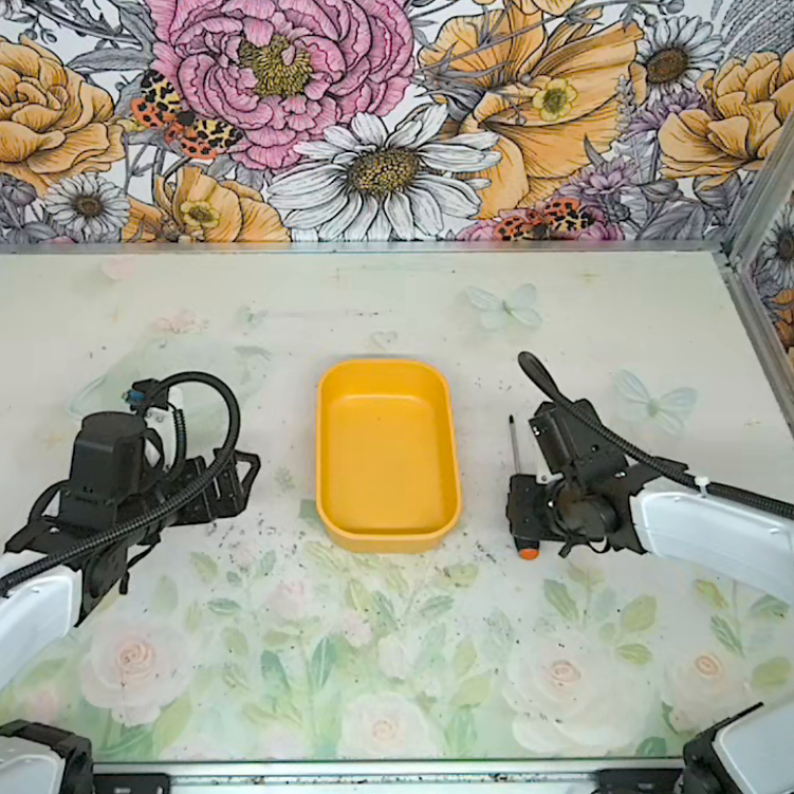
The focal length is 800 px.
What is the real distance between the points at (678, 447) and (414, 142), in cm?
53.6
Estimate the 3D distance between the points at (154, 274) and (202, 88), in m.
0.300
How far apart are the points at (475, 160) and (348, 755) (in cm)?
78.2
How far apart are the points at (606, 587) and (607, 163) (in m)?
0.599
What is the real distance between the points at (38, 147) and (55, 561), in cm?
73.1
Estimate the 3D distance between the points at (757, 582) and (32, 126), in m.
1.005
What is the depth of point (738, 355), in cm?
113.7
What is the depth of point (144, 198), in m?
1.209
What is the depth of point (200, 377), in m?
0.747
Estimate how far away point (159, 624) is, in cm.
87.5
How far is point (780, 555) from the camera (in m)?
0.525
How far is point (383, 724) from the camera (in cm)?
81.2
